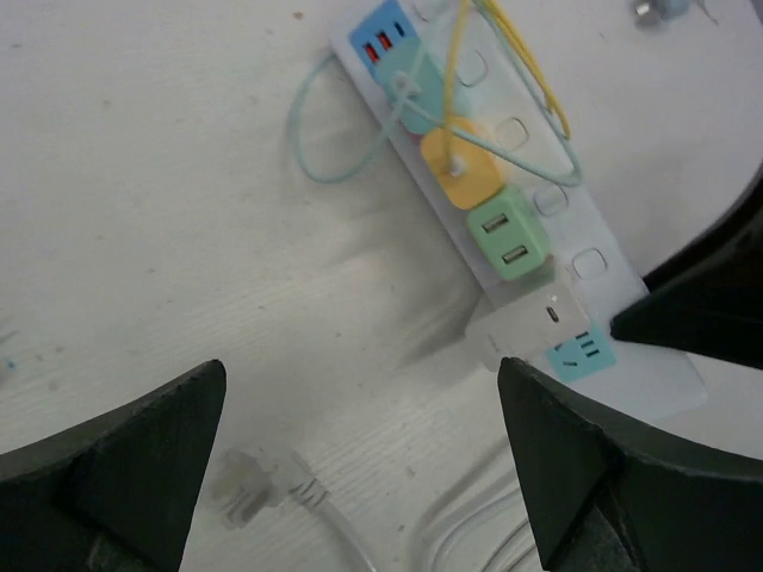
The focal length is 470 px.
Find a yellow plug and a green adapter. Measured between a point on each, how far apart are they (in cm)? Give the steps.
Yellow plug: at (470, 179), depth ≈ 22.1 cm
Green adapter: at (504, 225), depth ≈ 22.2 cm
Gap in the image plane ≈ 2.8 cm
Depth gap = 22.2 - 22.1 = 0.1 cm
Distance = √(gap in the image plane² + depth gap²) = √(2.8² + 0.1²) = 2.8 cm
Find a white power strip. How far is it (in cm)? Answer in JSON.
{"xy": [647, 381], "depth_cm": 26.0}
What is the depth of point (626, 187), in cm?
37.6
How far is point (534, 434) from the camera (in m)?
0.116
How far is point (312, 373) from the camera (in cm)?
25.0
